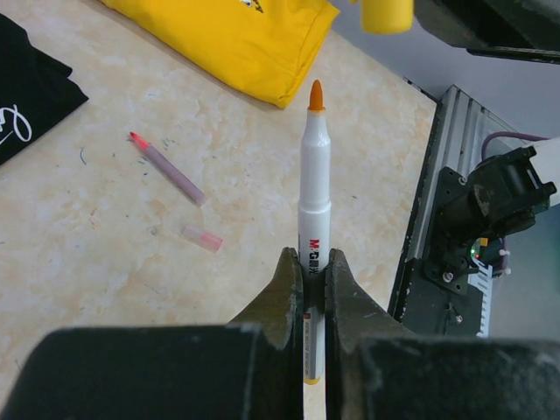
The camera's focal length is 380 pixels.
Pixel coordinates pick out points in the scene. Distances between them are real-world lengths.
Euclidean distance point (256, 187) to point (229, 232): 2.6 inches
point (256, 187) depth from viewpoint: 17.3 inches
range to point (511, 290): 20.0 inches
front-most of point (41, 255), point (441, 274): point (41, 255)
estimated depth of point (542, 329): 19.6 inches
